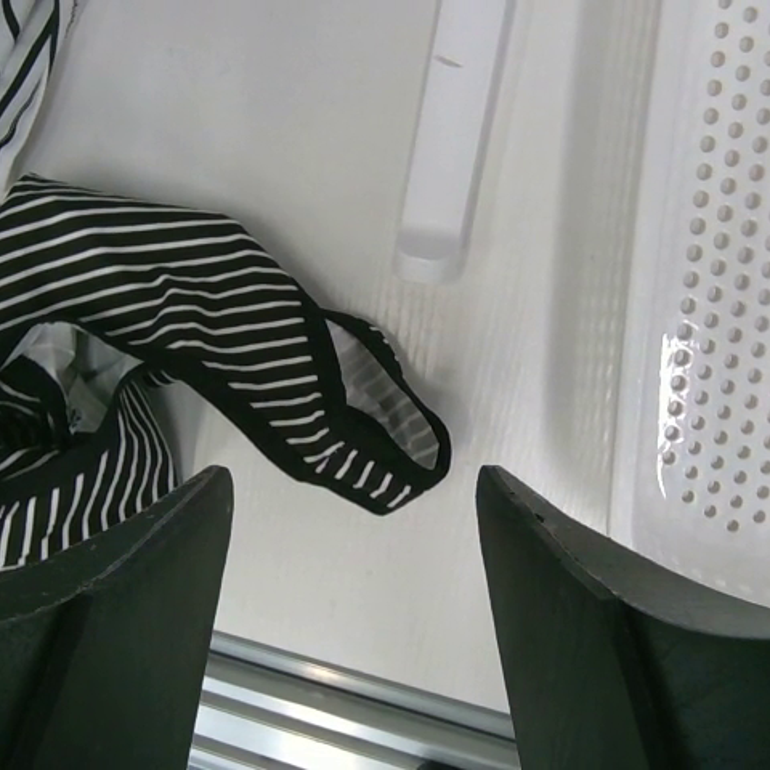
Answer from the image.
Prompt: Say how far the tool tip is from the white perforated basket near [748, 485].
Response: around 23.5 centimeters

